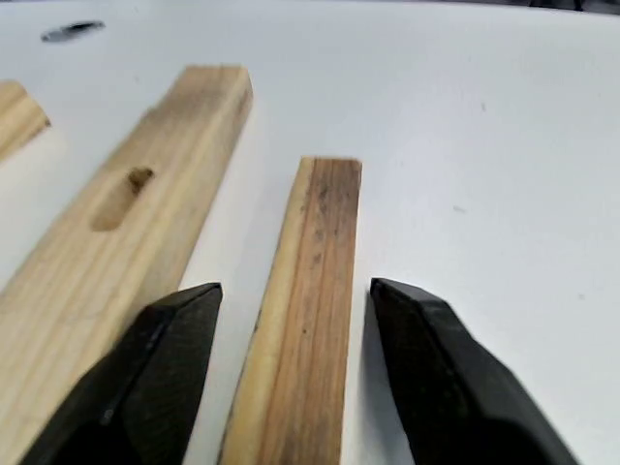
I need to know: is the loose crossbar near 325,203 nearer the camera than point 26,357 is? no
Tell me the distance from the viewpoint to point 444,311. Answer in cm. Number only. 6.9
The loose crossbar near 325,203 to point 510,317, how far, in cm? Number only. 7.2
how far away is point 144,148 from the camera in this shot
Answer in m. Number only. 0.118
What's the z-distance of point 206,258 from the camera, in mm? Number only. 113
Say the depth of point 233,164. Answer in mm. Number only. 142
